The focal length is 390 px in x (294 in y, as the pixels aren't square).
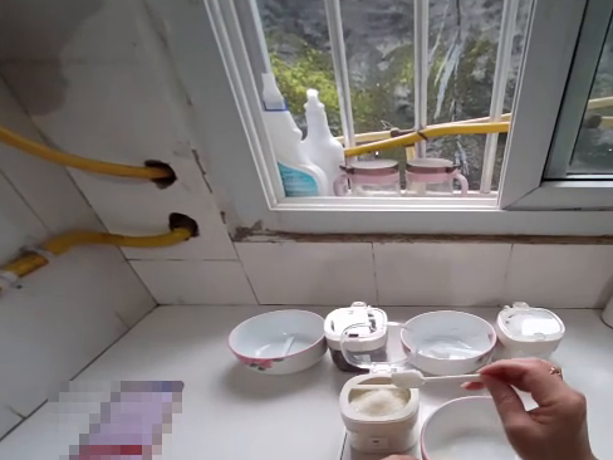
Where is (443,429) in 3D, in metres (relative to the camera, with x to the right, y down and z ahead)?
(0.129, 0.264, 0.334)

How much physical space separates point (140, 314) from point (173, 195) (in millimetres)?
265

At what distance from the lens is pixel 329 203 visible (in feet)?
2.043

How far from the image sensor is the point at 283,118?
0.658m

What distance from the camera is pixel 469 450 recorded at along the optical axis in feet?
0.987

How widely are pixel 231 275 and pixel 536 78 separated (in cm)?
52.6

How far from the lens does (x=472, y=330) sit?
476 mm

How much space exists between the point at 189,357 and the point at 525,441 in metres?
0.464

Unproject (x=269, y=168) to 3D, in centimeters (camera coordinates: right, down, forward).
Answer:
(-4.2, -10.4, 62.6)

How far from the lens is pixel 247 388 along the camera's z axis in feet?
1.573

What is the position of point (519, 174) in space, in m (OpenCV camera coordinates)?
(0.267, -0.100, 0.499)

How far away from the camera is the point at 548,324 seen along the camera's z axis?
38.8cm

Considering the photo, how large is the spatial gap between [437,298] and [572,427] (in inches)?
15.10

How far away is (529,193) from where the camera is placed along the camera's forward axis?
1.683 ft

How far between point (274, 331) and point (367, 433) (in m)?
0.247

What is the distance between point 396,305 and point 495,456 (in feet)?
1.150

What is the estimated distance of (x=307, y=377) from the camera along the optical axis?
18.85 inches

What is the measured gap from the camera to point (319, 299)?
2.103 feet
